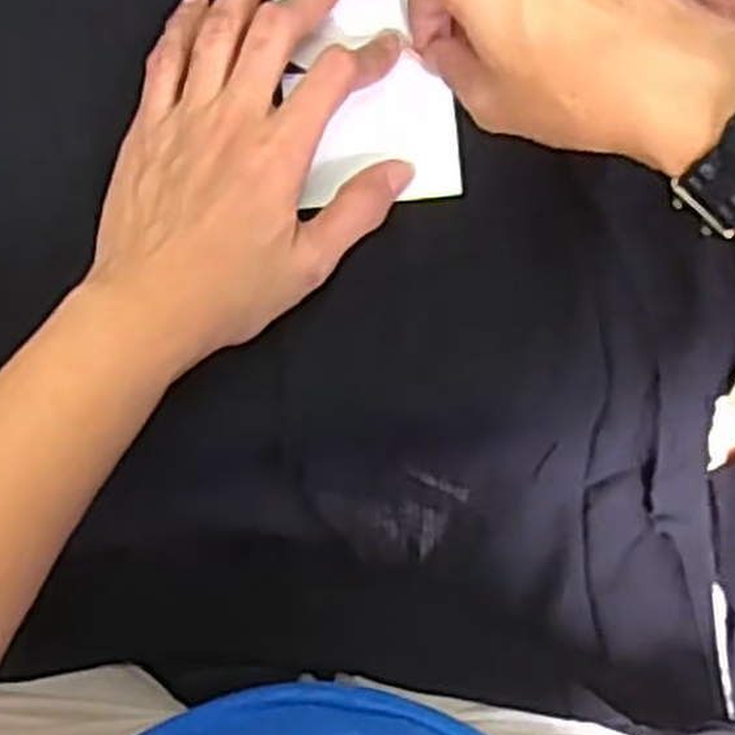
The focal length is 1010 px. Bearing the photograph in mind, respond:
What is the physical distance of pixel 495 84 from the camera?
36.1 centimetres

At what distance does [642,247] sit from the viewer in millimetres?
422

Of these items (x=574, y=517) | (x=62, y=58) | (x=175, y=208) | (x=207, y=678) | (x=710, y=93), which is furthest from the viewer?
(x=207, y=678)

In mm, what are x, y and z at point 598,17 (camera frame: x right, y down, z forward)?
(73, -112, 334)

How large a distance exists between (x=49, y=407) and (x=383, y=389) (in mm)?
148

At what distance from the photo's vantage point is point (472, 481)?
498 mm

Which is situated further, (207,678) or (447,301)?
(207,678)

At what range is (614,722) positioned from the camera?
46.8cm

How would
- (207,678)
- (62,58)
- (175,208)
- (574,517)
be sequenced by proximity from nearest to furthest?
(175,208), (62,58), (574,517), (207,678)

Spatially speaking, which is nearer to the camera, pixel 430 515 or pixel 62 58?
pixel 62 58

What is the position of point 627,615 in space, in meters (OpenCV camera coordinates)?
(0.125, 0.121, 0.501)

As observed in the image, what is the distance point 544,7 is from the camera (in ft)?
1.11

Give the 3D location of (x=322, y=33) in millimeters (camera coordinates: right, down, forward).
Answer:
(-20, -141, 430)

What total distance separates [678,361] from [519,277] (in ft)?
0.25

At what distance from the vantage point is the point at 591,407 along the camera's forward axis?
0.44 meters

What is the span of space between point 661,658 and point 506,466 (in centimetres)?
12.4

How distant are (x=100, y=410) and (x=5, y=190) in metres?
0.12

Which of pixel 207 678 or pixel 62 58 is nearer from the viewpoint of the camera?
pixel 62 58

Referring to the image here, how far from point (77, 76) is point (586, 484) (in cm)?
30.0

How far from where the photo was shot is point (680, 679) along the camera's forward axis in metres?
0.50

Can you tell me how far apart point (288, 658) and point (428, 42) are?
333 mm

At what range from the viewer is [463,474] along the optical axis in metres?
0.49

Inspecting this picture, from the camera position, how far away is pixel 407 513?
51.4 centimetres
